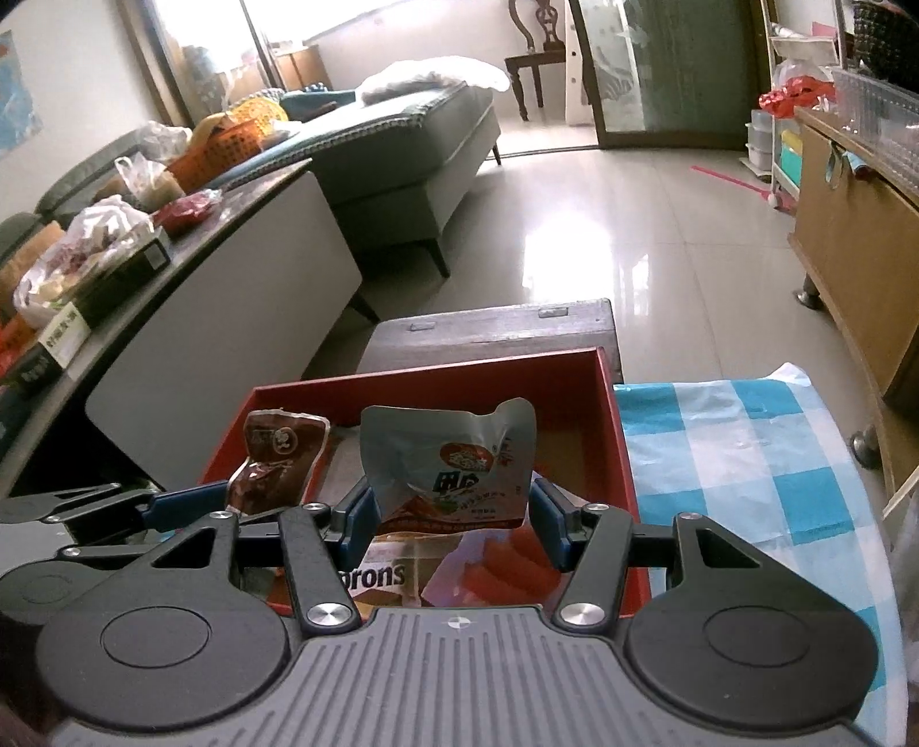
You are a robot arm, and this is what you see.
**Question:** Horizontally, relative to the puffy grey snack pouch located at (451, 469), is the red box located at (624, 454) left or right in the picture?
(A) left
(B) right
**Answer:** (B)

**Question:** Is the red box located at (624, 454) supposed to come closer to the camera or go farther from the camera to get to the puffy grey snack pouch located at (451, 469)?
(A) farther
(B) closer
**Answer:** (B)

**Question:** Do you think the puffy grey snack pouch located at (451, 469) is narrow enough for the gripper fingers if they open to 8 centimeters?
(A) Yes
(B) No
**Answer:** (A)

